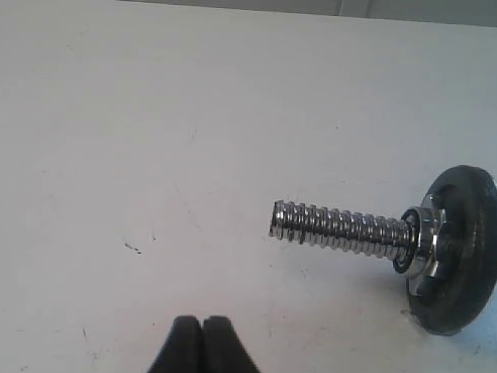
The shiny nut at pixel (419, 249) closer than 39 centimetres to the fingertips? yes
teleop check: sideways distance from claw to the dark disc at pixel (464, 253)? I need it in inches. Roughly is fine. 5 right
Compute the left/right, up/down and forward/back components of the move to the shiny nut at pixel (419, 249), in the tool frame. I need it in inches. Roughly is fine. 4 right, 1 down, 5 forward
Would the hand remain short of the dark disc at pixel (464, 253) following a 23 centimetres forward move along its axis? no
